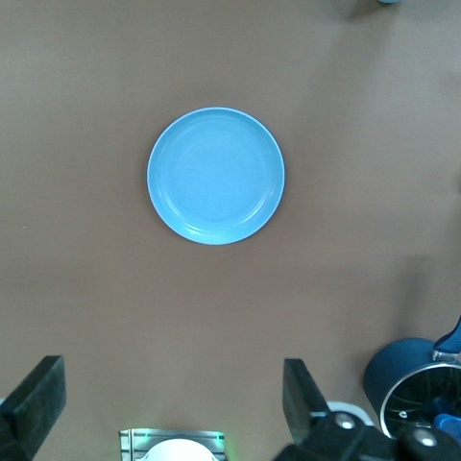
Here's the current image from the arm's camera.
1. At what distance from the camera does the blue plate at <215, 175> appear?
The depth is 554 mm.
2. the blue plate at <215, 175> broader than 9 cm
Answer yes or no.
yes
